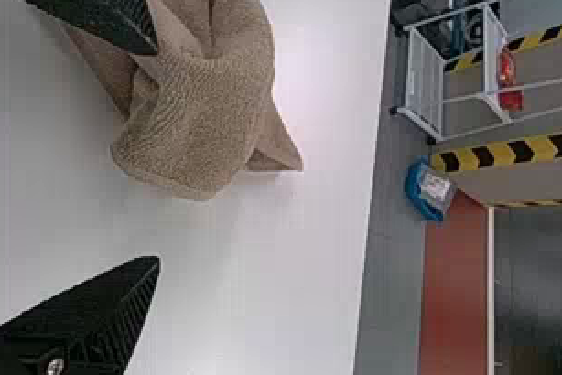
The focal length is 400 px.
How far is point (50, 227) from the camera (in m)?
0.26
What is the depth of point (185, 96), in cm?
25.0
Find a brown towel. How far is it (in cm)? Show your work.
Position in the image: (204, 130)
Opposite edges: (105, 87), (271, 35)
Span in the image = √((271 - 105)² + (87 - 35)²) = 174 px
Actual span ≈ 12.5 cm
Depth = focal length · actual span / span in the image = 400 · 12.5 / 174 = 28.7 cm
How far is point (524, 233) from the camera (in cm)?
334.6
